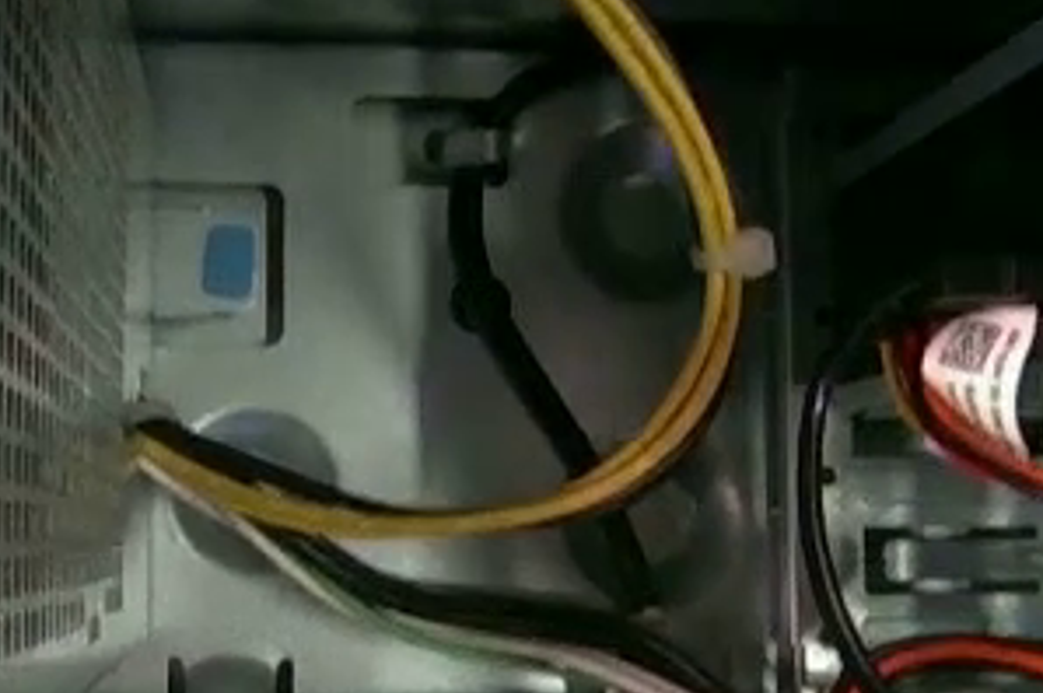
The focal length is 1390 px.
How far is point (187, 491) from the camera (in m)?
0.20
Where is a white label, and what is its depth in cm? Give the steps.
Pixel: (978, 355)
Edges: (971, 426), (984, 308)
Size in pixels = sqrt((984 - 971)^2 + (426 - 308)^2) = 119 px
Physical size: about 1.4 cm
Depth = focal length * physical size / size in pixels = 1390 * 1.4 / 119 = 16.4 cm
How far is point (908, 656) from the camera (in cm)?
18.4
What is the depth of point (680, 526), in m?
0.23
